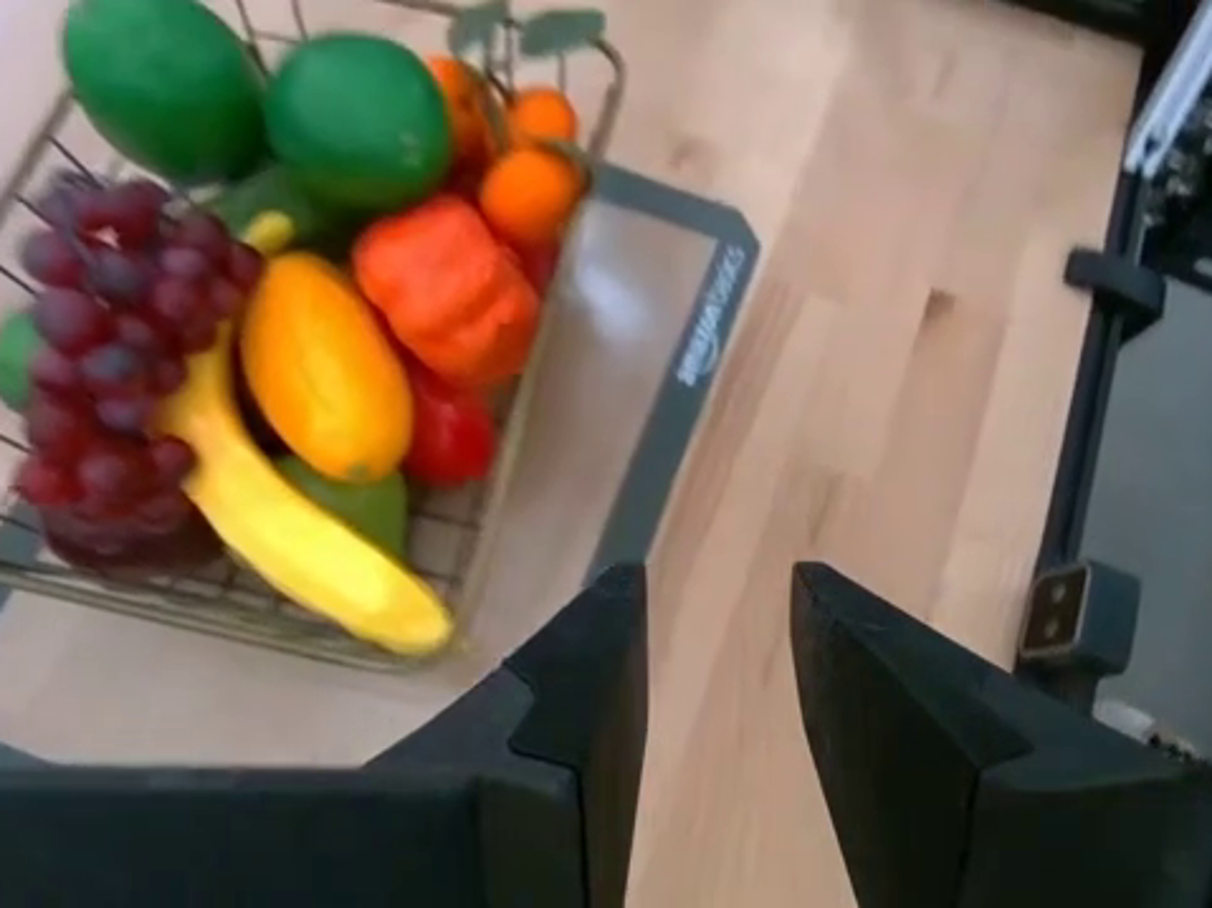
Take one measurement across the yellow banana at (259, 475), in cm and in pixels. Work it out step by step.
Actual span ≈ 12.4 cm
Edges: (188, 381), (391, 649)
Span in the image = √((391 − 188)² + (649 − 381)²) = 336 px
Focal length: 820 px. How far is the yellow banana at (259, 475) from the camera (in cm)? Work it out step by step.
Depth = focal length × actual span / span in the image = 820 × 12.4 / 336 = 30.3 cm
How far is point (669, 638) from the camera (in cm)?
39.3
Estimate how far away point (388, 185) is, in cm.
30.4
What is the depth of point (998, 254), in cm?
48.8
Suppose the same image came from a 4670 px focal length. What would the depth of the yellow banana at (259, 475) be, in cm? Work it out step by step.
Depth = focal length × actual span / span in the image = 4670 × 12.4 / 336 = 172.3 cm
